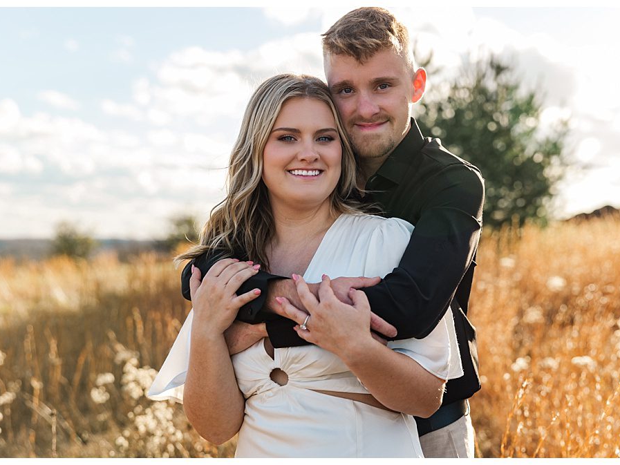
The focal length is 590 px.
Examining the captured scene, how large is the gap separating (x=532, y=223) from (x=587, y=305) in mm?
4070

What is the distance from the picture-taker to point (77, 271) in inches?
414

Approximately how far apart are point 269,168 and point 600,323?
4.50m

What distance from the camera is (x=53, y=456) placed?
4.36 meters

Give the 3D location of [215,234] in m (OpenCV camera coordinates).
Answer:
(-0.40, 0.01, 2.53)

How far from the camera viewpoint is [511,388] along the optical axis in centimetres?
487

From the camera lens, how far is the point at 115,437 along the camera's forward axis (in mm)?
5101

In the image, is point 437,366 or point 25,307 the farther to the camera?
point 25,307

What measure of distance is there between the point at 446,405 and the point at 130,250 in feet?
38.5

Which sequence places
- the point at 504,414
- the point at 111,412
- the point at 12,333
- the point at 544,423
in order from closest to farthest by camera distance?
the point at 544,423 < the point at 504,414 < the point at 111,412 < the point at 12,333

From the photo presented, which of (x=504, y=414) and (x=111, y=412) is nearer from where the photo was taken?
(x=504, y=414)

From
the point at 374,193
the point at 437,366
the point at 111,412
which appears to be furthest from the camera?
the point at 111,412

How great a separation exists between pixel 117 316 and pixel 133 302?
16.2 inches

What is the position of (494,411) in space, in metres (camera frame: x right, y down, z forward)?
(1.52, 1.47, 4.85)

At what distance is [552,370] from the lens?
463 cm

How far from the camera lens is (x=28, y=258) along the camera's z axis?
13.5 m

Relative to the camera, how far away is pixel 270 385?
206cm

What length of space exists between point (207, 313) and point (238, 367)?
233 mm

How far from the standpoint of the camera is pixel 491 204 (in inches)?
399

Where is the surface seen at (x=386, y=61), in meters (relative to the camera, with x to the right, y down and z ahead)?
(0.33, -0.74, 2.57)

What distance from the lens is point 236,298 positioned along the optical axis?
2035 mm

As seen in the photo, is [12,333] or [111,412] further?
[12,333]

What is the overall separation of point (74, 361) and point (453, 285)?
19.0 ft
